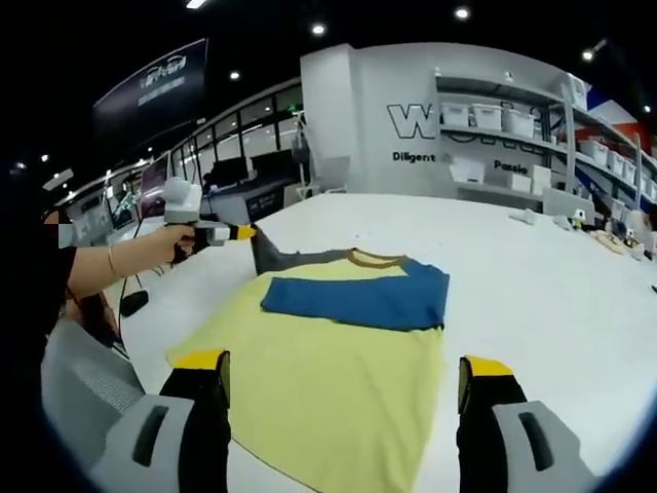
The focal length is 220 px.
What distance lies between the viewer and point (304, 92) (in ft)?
7.157

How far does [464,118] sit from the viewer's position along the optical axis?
1480mm

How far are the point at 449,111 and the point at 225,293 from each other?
2.223 m

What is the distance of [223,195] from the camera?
212.7cm

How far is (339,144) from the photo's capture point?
2.347 m

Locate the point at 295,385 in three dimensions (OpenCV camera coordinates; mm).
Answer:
(-52, 147, 214)

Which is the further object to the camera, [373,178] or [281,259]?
[373,178]

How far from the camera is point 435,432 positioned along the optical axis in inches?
5.61

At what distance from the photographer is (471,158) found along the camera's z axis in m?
2.043

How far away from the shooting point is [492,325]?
253 mm

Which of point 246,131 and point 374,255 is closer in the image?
point 374,255

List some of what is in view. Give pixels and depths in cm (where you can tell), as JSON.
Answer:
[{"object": "garment", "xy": [339, 349], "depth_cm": 26.0}, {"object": "white table", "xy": [554, 277]}]

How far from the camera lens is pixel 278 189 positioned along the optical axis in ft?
7.953

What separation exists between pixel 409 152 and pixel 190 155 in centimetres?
540.7

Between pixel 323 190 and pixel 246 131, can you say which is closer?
pixel 323 190

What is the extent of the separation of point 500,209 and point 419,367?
94.2 centimetres

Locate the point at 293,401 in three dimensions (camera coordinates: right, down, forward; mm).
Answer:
(-52, 156, 195)

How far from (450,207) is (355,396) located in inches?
33.48
